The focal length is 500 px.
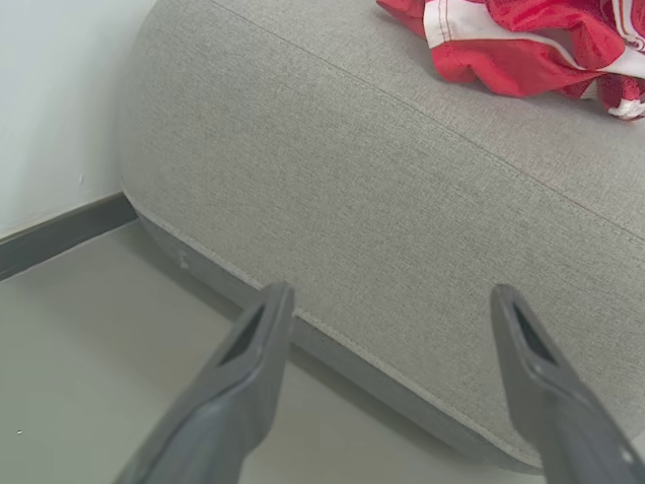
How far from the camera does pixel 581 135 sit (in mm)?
365

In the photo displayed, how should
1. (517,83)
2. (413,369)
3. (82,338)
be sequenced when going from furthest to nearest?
(82,338), (413,369), (517,83)

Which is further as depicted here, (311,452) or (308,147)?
(311,452)

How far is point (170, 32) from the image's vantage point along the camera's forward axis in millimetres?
438

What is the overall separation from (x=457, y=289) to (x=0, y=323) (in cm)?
45.9

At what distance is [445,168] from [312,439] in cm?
31.2

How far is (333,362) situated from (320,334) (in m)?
0.041

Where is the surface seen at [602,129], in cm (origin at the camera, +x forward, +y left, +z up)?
(37.8, -22.7, 9.2)

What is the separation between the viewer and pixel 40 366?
49.9 cm

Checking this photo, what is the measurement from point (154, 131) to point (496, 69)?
0.990 ft

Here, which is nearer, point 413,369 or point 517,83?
point 517,83

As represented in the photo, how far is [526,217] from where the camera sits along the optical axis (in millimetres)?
337

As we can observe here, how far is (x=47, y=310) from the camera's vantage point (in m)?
0.550

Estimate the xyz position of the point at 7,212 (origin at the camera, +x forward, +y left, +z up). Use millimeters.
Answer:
(544, 322, 29)

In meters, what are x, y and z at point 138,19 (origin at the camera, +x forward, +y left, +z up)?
(0.535, 0.183, 0.224)

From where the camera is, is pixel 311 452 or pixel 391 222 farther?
pixel 311 452

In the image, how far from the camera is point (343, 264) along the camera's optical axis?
0.415 m

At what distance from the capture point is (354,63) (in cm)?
38.9

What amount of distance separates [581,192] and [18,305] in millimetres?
555

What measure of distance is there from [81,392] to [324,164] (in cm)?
32.5

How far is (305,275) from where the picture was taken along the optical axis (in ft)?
1.445

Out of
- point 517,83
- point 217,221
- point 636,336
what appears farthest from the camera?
point 217,221

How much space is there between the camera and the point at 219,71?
417 mm
